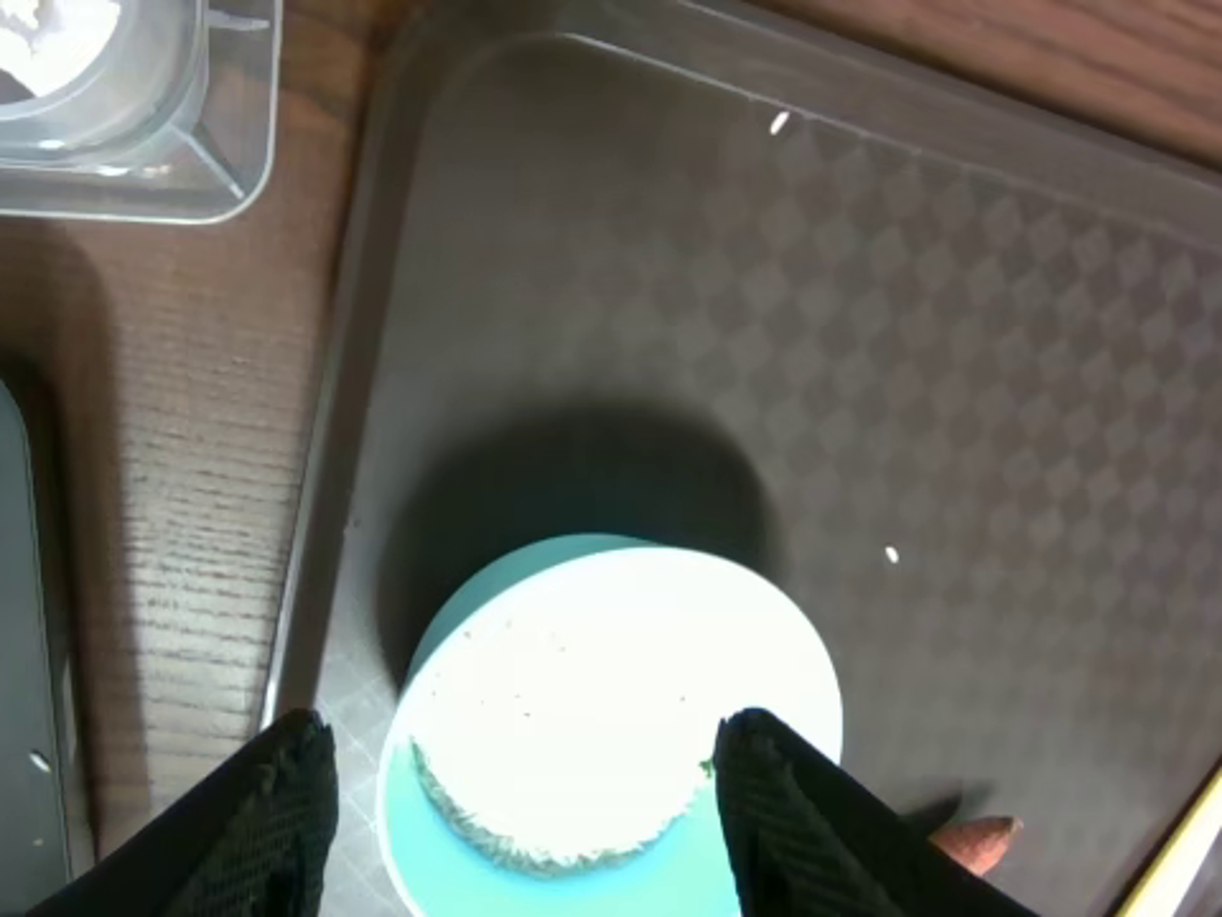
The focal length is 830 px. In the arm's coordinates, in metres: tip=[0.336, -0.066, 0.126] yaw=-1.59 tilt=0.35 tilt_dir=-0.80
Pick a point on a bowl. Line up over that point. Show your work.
Bowl: pixel (579, 569)
Going straight down, the gripper lands at: (394, 482)
Error right in the picture: about 0.043 m
Error up in the picture: about -0.018 m
Picture right, in the arm's axes = (cos(yaw), sin(yaw)) = (cos(-1.59), sin(-1.59)) = (-0.019, -1.000)
Picture up, in the arm's axes = (-sin(yaw), cos(yaw)) = (1.000, -0.019)
Move = error right * picture right + error up * picture up = 0.043 * (-0.019, -1.000) + (-0.018) * (1.000, -0.019) = (-0.019, -0.043) m
New position = tip + move = (0.336, -0.066) + (-0.019, -0.043) = (0.317, -0.109) m
Distance to move = sqrt((-0.019)^2 + (-0.043)^2) = 0.047 m
Lined up before the move (within 0.02 m)? 0.047 >= 0.02, so no
